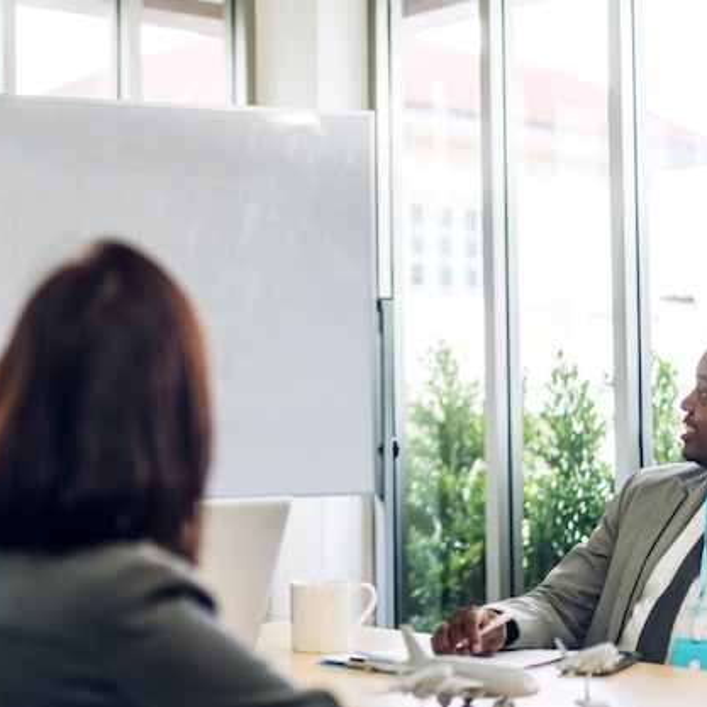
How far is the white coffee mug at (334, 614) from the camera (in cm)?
228.7
